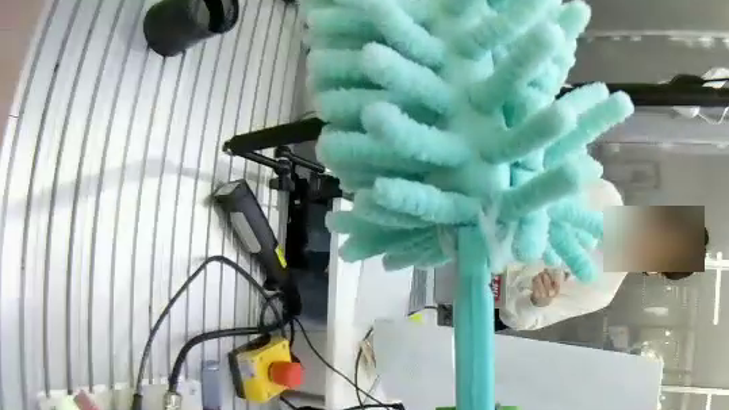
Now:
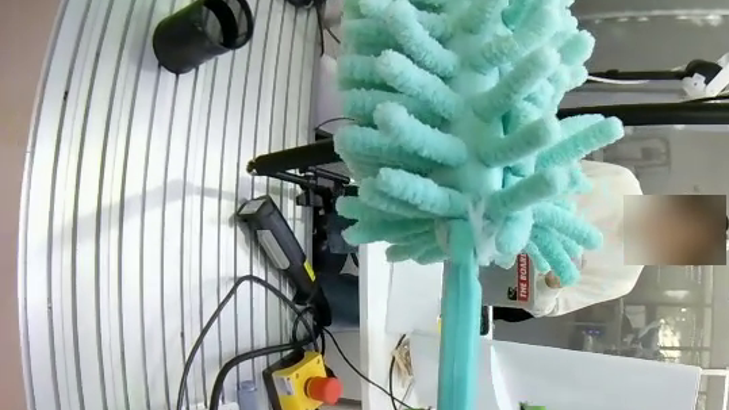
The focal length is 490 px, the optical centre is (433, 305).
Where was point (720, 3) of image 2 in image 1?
[713, 25]
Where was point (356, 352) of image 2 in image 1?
[323, 342]
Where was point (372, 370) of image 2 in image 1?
[338, 360]
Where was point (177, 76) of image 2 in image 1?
[165, 58]
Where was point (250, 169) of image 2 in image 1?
[226, 149]
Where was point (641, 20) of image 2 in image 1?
[634, 40]
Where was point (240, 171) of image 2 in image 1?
[218, 153]
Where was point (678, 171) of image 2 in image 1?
[667, 191]
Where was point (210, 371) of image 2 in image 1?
[175, 346]
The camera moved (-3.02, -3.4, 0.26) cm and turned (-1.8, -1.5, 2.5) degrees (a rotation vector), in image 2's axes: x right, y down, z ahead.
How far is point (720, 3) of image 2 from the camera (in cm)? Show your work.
In image 1: (713, 25)
Lens distortion: too large to triangulate
Depth ~ 186.0 cm
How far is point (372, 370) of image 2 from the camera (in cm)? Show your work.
In image 1: (338, 360)
Lens distortion: small
Without the rotation = (338, 360) rotated by (1.8, 1.5, -2.5) degrees = (354, 348)
Shift in y = 348 - 370 = -22 px
Pixels from centre = 348 - 305 = 43 px
Depth = (focal length * move down - pixels from centre * move ahead) / shift = (490 * (-3.4) - 43 * 0.26) / (-22) = (-1666 - 11.18) / (-22) = -1677.18 / (-22) = 76.2 cm
